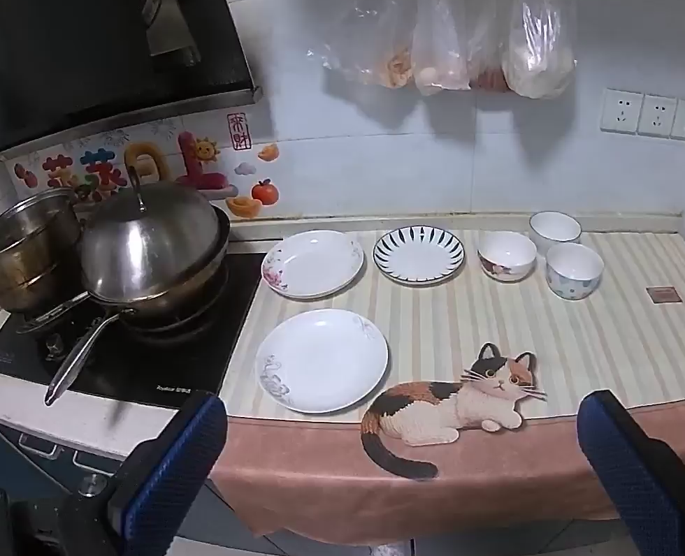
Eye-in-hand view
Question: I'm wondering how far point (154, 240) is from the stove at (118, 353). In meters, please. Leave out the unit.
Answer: 0.256

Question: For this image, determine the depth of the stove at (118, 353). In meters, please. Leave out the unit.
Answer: 0.738

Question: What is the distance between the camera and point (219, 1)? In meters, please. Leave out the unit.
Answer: 0.523

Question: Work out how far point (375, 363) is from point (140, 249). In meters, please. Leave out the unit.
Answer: 0.418

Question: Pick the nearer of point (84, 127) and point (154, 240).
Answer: point (154, 240)

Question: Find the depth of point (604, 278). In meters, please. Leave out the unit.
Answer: 0.731

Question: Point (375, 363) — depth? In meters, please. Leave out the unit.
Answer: 0.660

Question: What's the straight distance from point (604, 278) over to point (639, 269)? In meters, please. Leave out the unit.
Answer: 0.096

